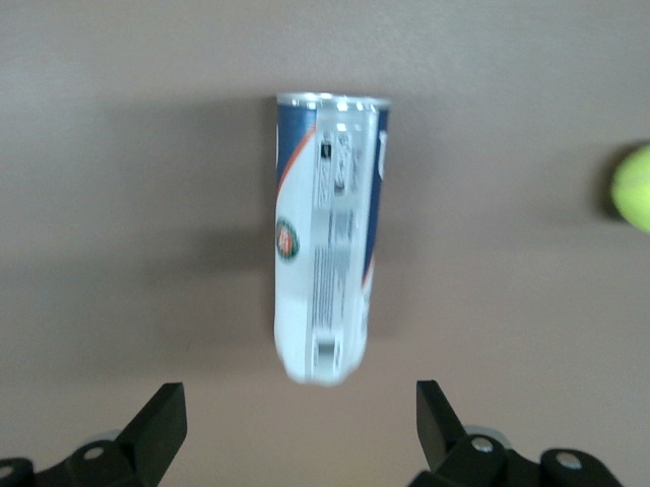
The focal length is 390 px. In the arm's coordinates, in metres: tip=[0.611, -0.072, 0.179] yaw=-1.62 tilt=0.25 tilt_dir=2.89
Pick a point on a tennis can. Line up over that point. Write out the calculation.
Tennis can: pixel (327, 238)
Where the gripper would land: (317, 277)
Gap right in the image ≈ 0.008 m
Gap up in the image ≈ 0.027 m
Image right, in the arm's axes = (cos(yaw), sin(yaw)) = (cos(-1.62), sin(-1.62)) = (-0.049, -0.999)
Image up, in the arm's axes = (-sin(yaw), cos(yaw)) = (0.999, -0.049)
Move = gap right × image right + gap up × image up = 0.008 × (-0.049, -0.999) + 0.027 × (0.999, -0.049) = (0.027, -0.009) m
Target = tip + move = (0.611, -0.072) + (0.027, -0.009) = (0.638, -0.081) m
Length of the move = √(0.027² + (-0.009)²) = 0.028 m
Already lined up (within 0.02 m)? 0.028 ≥ 0.02, so no
